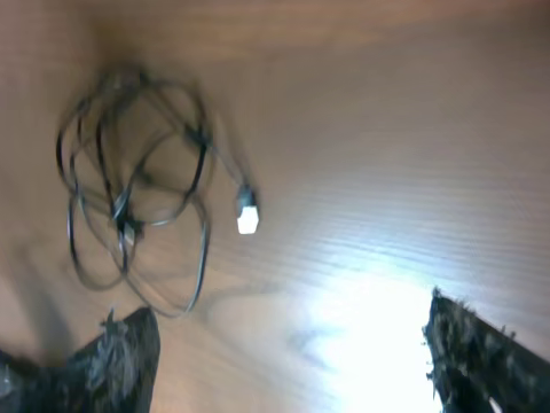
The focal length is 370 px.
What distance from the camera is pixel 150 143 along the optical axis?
33.2cm

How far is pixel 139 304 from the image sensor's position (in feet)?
1.249

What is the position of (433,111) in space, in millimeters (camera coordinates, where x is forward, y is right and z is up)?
(213, 92, 55)

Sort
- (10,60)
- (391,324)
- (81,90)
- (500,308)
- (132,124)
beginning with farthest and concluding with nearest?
(10,60) > (81,90) > (132,124) > (391,324) > (500,308)

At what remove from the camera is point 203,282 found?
32.9cm

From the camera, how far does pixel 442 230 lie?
22.2 cm

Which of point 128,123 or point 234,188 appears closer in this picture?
point 234,188

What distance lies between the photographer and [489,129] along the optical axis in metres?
0.201

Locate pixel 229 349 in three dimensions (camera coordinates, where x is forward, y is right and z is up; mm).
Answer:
(329, -40, -126)

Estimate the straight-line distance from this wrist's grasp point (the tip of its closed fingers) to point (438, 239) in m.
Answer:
0.163

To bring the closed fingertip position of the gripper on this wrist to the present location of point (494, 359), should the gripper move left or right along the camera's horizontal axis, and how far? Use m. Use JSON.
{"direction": "right", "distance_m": 0.038}

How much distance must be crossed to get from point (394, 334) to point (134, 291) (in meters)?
0.259

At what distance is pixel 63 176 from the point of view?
15.94 inches

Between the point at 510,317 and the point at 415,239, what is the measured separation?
0.225ft

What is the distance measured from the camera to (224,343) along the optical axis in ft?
1.085

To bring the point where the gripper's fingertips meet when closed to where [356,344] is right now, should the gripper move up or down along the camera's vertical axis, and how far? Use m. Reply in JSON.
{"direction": "down", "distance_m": 0.065}

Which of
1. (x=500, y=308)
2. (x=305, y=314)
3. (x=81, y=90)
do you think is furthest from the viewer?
(x=81, y=90)

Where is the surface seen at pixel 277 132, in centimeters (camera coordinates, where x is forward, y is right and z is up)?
(26.6, 0.2, 5.3)

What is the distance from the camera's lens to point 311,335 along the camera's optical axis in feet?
0.928

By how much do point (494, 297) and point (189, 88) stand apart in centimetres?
26.1

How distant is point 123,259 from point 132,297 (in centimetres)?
4.0

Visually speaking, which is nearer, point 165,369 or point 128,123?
point 128,123

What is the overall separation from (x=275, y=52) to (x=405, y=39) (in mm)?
87

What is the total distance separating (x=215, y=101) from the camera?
28.9cm

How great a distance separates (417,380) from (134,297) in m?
0.275

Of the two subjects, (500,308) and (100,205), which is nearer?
(500,308)

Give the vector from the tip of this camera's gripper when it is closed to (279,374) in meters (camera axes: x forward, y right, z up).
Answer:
(0.210, 0.002, -0.104)
